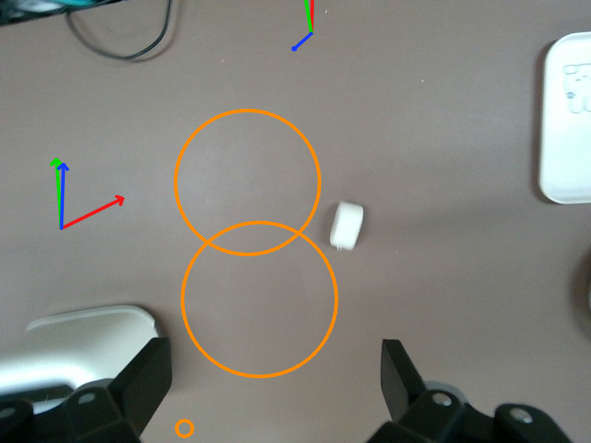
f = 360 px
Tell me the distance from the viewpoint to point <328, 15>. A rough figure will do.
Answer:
The depth is 0.48 m.
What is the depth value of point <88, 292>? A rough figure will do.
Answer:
It's roughly 0.56 m from the lens.
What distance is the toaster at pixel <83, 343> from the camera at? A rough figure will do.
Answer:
0.44 m or so.
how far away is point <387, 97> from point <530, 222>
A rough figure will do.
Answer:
0.27 m
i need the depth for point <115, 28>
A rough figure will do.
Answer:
About 0.50 m from the camera.
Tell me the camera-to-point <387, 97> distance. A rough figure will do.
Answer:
Around 0.49 m.
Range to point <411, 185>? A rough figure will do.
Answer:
That's 0.51 m.
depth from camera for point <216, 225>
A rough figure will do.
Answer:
Roughly 0.53 m.
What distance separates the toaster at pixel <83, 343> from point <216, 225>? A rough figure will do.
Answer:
0.23 m
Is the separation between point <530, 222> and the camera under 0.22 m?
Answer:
No.
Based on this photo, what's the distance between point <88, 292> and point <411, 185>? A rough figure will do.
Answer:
My estimate is 0.52 m.
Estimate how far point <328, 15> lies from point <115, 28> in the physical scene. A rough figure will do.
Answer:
About 0.30 m.
